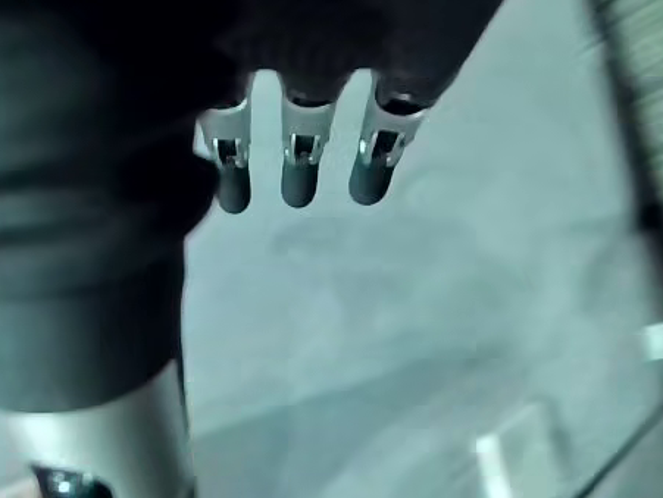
**Along the viewing direction, how far away is pixel column 71, row 432, in inches?**
Depth: 2.6in.

**Along the viewing direction, how far away is pixel column 509, row 470, in inches?**
Depth: 16.5in.

**Along the viewing direction, how far away is pixel column 274, row 58, in inches?**
Depth: 2.8in.

**Along the viewing direction, how far away is pixel column 102, row 454, in inches?**
Depth: 2.7in.

**Along the viewing direction, how far away is pixel column 310, row 246, in inches?**
Depth: 13.1in.

**Along the viewing direction, how far away is pixel column 271, row 372, in inches?**
Depth: 11.7in.

**Along the viewing direction, how far away is pixel column 588, row 388, in inches?**
It's 20.4in away.

